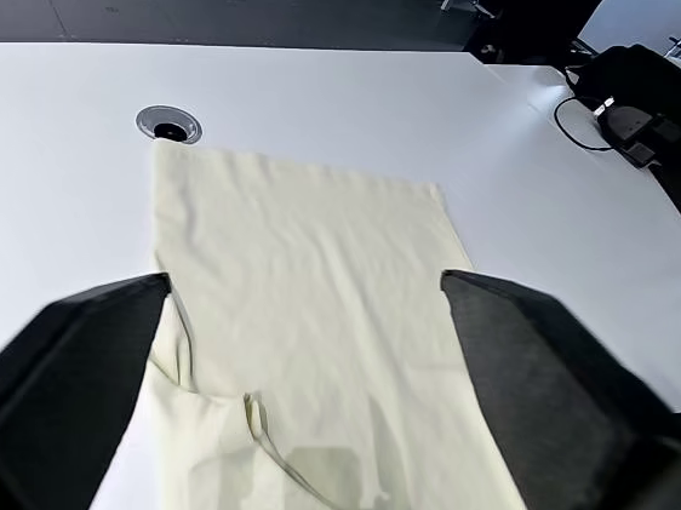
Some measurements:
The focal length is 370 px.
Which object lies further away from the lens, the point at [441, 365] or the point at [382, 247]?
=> the point at [382, 247]
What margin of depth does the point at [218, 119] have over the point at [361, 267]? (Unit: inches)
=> 2.7 in
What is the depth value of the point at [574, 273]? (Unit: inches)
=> 19.2 in
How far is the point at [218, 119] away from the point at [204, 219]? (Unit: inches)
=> 6.3 in
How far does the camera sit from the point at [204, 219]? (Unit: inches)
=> 13.4 in
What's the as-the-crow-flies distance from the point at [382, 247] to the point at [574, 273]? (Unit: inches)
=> 11.0 in
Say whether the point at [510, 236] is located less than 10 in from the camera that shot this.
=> no
